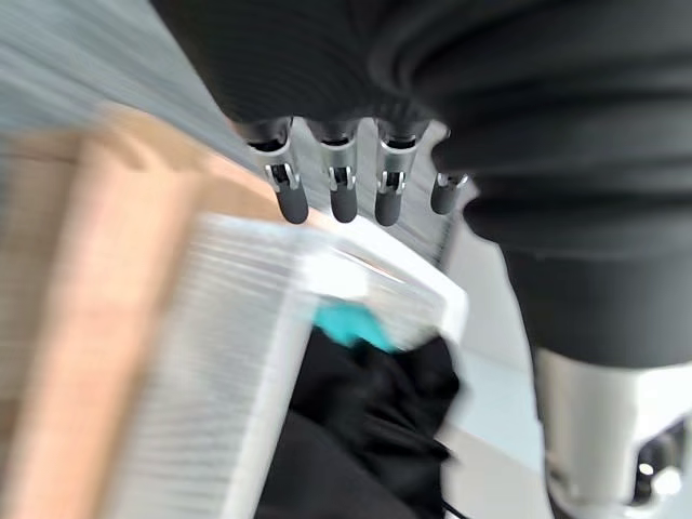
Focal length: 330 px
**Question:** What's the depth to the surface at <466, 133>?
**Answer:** 65 millimeters

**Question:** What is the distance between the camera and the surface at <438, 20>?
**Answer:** 51 millimeters

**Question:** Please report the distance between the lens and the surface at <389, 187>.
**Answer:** 177 millimeters

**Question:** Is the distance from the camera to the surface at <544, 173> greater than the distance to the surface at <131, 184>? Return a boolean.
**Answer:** false

